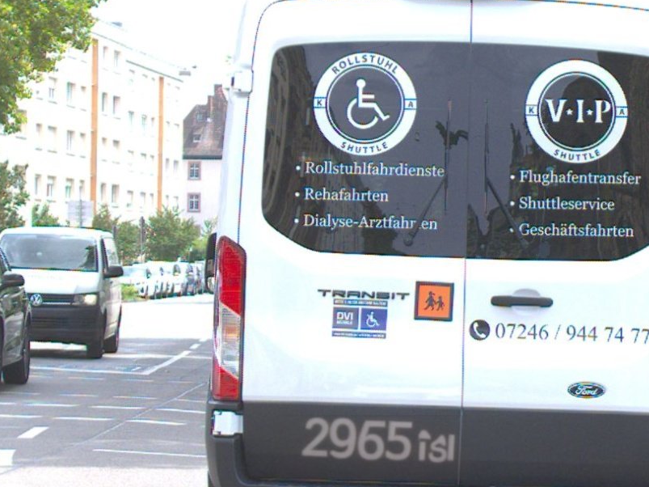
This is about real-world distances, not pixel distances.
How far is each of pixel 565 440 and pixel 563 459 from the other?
0.33 ft

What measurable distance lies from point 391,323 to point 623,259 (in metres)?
0.90

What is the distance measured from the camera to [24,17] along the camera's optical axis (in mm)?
67612

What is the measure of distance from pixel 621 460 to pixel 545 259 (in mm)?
792

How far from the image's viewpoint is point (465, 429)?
1017 centimetres

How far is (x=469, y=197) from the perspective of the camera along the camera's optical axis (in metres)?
10.2

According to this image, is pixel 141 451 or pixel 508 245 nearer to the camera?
pixel 508 245

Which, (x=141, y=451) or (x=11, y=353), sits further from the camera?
(x=11, y=353)

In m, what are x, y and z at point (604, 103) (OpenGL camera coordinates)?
(1.03, 0.51, -10.19)

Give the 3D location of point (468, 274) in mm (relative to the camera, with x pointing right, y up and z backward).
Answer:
(533, -116, -10245)

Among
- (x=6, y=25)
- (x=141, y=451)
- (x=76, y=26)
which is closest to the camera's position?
(x=141, y=451)

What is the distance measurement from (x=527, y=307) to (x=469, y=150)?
2.01ft

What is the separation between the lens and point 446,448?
405 inches

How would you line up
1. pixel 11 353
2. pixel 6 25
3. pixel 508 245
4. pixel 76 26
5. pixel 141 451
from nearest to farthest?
pixel 508 245
pixel 141 451
pixel 11 353
pixel 6 25
pixel 76 26

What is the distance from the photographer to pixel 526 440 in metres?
10.2

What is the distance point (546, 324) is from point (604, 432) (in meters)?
0.45

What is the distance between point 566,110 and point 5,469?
28.2 ft

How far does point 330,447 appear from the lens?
10293 mm

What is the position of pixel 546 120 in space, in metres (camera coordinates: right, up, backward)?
(0.81, 0.45, -10.13)

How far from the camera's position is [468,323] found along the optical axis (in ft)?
33.5

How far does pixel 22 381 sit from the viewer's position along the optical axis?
2825cm

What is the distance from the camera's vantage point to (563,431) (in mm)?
10167

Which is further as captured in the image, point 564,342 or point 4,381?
point 4,381
